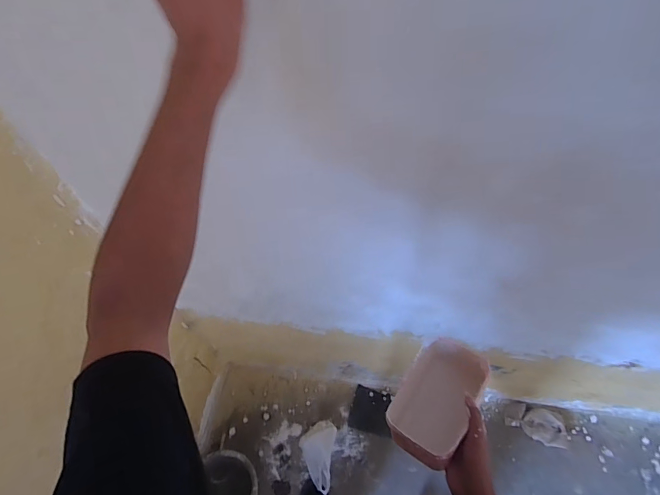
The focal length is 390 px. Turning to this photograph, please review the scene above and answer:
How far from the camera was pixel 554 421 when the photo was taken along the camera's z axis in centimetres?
151.0

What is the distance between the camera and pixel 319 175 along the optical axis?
843 millimetres

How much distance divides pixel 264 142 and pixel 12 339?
1.870 ft

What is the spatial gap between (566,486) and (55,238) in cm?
176.9

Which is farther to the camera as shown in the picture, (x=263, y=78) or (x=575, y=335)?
(x=575, y=335)

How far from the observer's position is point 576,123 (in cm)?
89.2

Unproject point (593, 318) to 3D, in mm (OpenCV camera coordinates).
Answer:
(705, 188, 1021)

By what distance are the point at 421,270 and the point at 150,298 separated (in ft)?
2.104

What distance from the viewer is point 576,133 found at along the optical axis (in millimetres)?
898

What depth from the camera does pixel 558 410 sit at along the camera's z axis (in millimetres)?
1520

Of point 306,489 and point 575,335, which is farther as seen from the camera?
point 306,489

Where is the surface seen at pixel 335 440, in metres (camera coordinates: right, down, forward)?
(0.022, 0.745, 1.514)

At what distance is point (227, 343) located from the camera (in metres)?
1.596

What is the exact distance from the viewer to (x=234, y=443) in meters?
1.536

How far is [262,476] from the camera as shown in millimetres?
1484

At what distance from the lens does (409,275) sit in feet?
2.995

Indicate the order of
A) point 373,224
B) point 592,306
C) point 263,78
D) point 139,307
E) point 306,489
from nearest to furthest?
1. point 139,307
2. point 263,78
3. point 373,224
4. point 592,306
5. point 306,489

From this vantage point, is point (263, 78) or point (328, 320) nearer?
point (263, 78)

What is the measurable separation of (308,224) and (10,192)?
54.5cm

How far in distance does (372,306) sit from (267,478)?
0.891 meters

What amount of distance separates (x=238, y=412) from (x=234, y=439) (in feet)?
0.316

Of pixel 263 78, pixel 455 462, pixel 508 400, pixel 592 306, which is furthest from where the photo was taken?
pixel 508 400

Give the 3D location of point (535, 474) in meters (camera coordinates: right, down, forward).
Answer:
(0.766, 0.843, 1.436)
